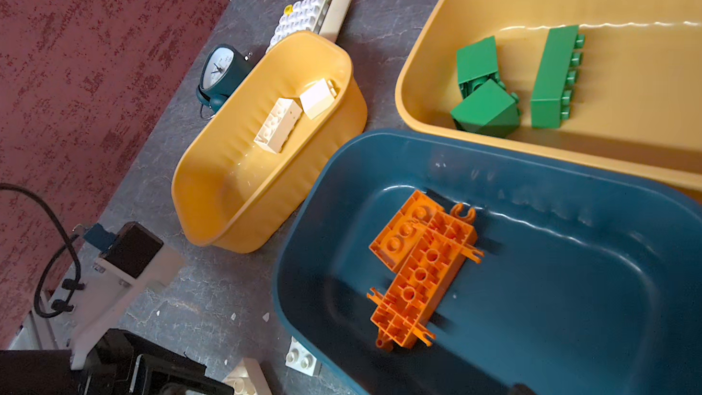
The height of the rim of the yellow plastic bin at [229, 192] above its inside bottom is 6.2 centimetres.
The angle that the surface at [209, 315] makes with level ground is 0 deg.
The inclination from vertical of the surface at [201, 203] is 15 deg.
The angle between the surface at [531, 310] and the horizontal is 2 deg.
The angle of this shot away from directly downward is 41 deg.
